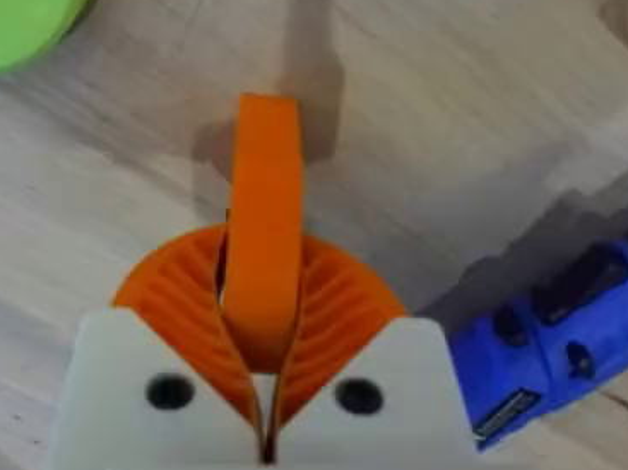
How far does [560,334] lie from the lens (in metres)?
0.238

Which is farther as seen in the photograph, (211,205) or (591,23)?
(211,205)

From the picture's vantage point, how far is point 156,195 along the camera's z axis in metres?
0.237

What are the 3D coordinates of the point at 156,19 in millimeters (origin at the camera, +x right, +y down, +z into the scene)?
(-51, -70, 199)

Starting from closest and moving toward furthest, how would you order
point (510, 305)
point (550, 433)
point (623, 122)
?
1. point (623, 122)
2. point (510, 305)
3. point (550, 433)

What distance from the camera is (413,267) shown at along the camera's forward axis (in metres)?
0.263

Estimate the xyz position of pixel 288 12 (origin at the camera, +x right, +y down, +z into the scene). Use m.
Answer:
(-0.009, -0.072, 0.201)

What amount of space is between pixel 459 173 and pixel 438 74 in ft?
0.133

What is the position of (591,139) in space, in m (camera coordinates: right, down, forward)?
(0.097, -0.034, 0.233)

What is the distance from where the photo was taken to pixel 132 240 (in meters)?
0.249

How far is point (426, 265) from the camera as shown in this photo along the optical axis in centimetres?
26.4

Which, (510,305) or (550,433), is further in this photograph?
(550,433)

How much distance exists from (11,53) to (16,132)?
4.4 cm

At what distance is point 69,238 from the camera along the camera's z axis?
9.74 inches

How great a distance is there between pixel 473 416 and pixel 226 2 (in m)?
0.180

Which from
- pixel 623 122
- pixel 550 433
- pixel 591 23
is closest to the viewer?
pixel 591 23

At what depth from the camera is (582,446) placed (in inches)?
13.19

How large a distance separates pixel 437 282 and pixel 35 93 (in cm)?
17.4

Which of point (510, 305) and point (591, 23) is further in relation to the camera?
point (510, 305)

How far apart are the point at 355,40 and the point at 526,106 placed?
0.065 metres

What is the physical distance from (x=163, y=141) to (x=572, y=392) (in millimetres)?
181

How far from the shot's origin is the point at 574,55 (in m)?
0.215

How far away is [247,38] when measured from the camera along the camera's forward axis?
0.672 ft
